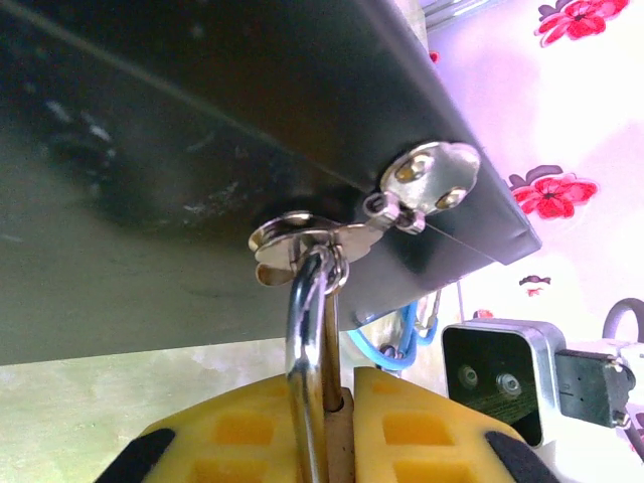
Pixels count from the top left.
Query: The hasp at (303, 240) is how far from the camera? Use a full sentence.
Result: In this image, the depth of the hasp at (303, 240) is roughly 77 mm.
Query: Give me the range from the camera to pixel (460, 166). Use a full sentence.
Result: Pixel (460, 166) lies at roughly 78 mm from the camera.
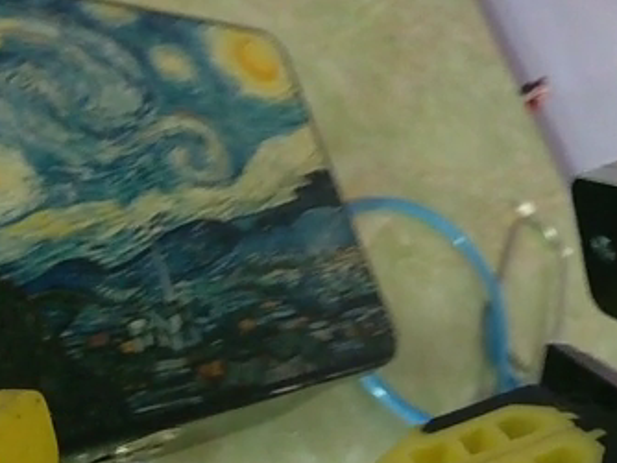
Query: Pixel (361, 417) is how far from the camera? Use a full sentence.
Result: In this image, the depth of pixel (361, 417) is roughly 407 mm.
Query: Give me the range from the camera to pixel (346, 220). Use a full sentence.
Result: Pixel (346, 220) lies at roughly 339 mm from the camera.
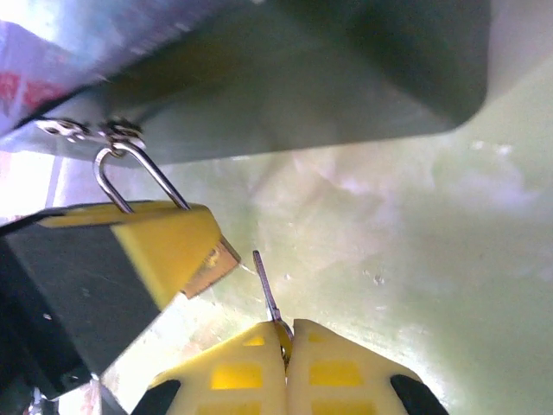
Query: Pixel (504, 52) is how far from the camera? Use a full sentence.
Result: In this image, the depth of pixel (504, 52) is roughly 98 mm.
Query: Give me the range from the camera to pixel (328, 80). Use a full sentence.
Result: Pixel (328, 80) lies at roughly 75 mm from the camera.
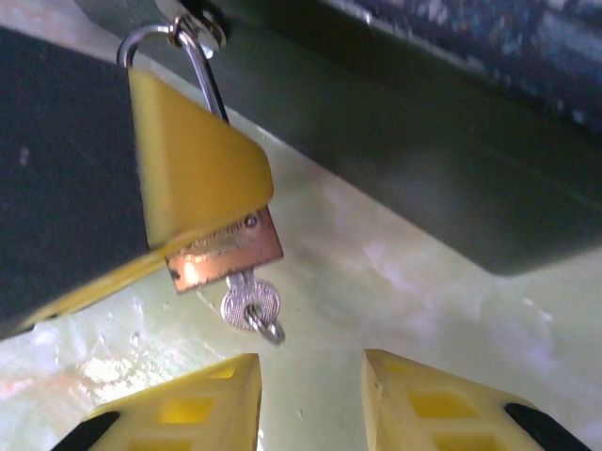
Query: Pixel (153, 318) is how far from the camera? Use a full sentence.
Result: In this image, the depth of pixel (153, 318) is roughly 138 mm.
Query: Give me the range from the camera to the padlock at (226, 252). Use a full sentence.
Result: The padlock at (226, 252) lies at roughly 94 mm from the camera.
